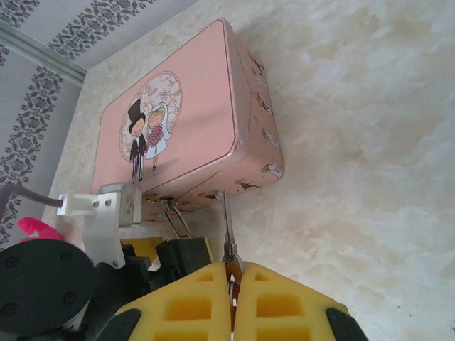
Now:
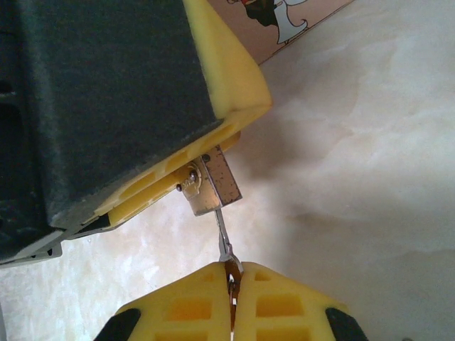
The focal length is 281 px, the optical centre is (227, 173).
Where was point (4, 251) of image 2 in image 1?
on the gripper
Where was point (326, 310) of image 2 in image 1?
on the gripper
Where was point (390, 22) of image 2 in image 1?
[271, 202]
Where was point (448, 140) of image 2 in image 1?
[288, 243]
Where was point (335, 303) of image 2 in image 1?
on the gripper
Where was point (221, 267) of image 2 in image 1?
on the gripper
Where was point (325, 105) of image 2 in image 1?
[255, 229]
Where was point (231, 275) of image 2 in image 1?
on the gripper
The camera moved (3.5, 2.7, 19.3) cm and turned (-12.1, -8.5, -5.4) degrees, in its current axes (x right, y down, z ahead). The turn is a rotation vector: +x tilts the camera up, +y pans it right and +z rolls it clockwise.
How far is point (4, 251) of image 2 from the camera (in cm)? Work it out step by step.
Match in image 1: it moves with the camera, so can't triangulate
Depth by eye ≈ 5.0 cm
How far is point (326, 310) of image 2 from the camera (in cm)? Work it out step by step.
Match in image 1: it moves with the camera, so can't triangulate
Depth by eye ≈ 6.3 cm
